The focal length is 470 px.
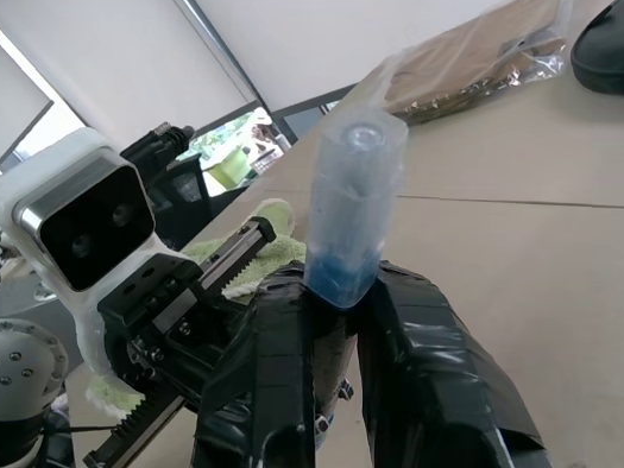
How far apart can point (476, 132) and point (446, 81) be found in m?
0.092

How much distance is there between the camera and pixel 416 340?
0.065 m

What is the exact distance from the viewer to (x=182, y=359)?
0.528 feet

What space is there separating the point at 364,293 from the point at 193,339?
0.108 metres

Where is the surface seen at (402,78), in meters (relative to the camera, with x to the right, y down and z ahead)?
(0.110, -0.190, 0.579)

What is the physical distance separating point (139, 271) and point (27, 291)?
10.1cm

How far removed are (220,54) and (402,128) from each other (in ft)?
4.264

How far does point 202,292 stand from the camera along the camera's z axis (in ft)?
0.579

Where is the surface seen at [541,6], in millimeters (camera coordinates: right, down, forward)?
(231, -230, 484)

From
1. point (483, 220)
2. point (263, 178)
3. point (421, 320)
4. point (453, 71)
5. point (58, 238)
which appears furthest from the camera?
point (263, 178)

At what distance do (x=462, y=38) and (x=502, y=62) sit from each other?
12.6cm

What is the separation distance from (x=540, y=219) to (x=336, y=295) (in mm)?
259

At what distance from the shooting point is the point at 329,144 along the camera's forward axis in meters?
0.069

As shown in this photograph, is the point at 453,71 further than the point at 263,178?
No

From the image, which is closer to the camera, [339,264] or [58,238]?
[339,264]

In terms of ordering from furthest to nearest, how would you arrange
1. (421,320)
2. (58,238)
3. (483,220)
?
(483,220)
(58,238)
(421,320)

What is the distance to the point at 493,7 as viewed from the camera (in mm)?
569

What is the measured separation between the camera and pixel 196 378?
0.507 feet

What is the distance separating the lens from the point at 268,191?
2.205ft

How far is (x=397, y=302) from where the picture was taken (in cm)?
7.3

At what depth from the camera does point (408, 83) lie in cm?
56.1

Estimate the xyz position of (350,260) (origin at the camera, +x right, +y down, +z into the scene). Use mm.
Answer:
(6, 4, 75)
